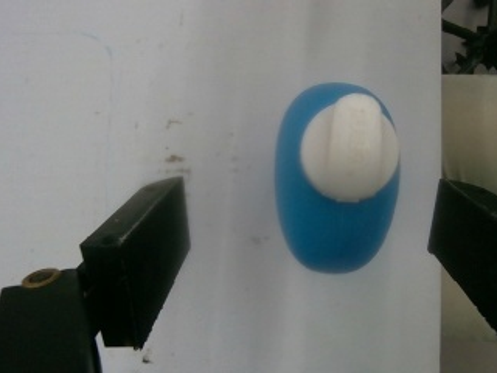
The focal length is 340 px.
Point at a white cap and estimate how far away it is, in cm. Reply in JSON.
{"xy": [350, 148], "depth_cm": 10.3}
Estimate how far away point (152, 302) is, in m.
0.081
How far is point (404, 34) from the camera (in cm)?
30.2
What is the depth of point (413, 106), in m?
0.298
